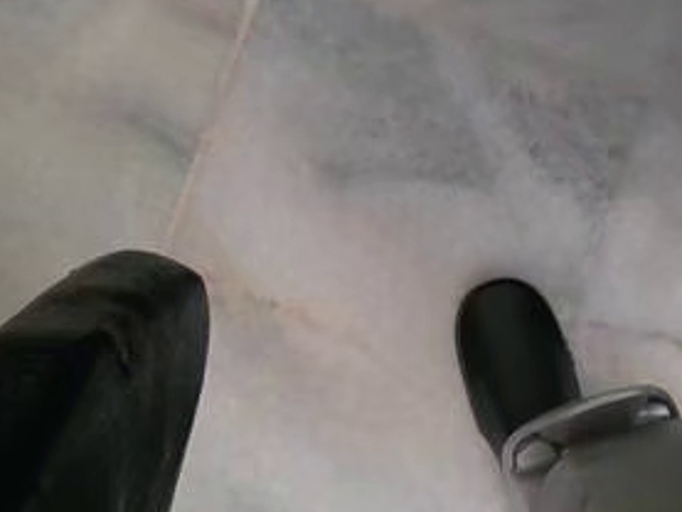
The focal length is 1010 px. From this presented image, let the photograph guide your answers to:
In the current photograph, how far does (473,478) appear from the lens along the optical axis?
25.45 inches

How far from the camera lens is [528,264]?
64.1 cm

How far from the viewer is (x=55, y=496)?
6.6 cm

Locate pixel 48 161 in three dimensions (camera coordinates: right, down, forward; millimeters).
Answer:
(-186, -61, 663)

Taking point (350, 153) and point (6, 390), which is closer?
point (6, 390)

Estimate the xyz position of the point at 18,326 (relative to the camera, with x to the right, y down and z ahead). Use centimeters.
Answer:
(-2.5, 0.5, 8.1)

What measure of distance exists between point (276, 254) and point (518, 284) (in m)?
0.156

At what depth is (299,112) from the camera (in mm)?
649

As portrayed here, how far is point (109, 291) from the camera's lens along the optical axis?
0.088 metres

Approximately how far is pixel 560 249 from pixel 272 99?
0.210 m

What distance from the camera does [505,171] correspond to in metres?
0.641

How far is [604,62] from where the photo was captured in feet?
2.083

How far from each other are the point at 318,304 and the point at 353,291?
0.077 feet

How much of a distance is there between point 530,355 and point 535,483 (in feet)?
0.821

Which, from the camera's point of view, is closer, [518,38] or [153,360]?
[153,360]

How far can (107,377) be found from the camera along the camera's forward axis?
0.076 metres

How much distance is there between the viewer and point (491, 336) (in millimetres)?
620

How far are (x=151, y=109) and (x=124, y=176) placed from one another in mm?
46

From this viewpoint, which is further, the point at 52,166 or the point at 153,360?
the point at 52,166

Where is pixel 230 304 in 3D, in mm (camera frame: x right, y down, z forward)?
(-70, 31, 655)

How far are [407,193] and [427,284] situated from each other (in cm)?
6.0
